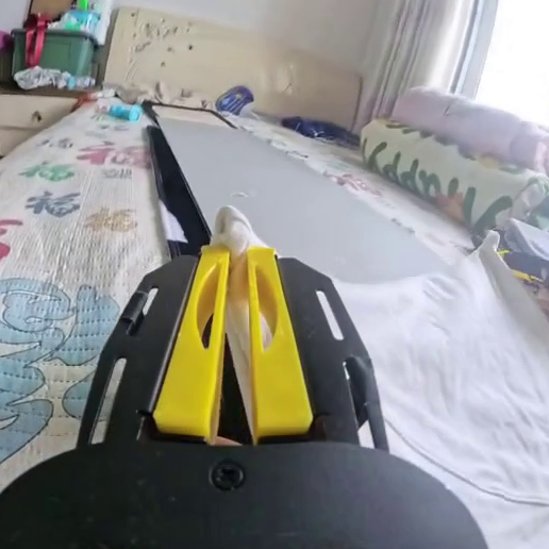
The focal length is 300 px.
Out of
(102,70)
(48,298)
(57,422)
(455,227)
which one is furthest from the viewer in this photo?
(102,70)

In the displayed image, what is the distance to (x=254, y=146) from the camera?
1595 mm

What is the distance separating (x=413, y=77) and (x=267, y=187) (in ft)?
9.617

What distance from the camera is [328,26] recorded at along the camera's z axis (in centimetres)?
293.9

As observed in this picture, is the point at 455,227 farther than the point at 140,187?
Yes

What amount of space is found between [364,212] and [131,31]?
10.210 feet

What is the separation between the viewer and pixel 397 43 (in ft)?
8.866

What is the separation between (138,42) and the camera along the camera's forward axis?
229.2 centimetres

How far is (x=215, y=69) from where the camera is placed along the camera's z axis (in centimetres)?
277.2

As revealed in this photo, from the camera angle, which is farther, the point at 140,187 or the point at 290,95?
the point at 290,95

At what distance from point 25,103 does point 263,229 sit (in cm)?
255.6

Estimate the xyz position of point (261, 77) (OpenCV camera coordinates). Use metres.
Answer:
(-0.104, -2.295, 3.018)

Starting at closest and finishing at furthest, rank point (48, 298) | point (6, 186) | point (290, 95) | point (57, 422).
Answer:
point (57, 422) < point (48, 298) < point (6, 186) < point (290, 95)

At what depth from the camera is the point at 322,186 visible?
1.200 m

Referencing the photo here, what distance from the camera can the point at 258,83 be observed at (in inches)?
119.79

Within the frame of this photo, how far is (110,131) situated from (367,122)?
3.225 metres

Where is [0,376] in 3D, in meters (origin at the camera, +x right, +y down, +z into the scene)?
(-0.297, 0.125, 0.233)

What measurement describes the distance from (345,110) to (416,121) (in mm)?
1893

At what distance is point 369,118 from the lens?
3342mm

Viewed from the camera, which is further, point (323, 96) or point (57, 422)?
point (323, 96)

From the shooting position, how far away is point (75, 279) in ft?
1.292

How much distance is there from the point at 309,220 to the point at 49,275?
0.630 meters

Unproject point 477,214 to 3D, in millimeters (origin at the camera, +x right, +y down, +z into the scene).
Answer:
(1198, -316, 1520)
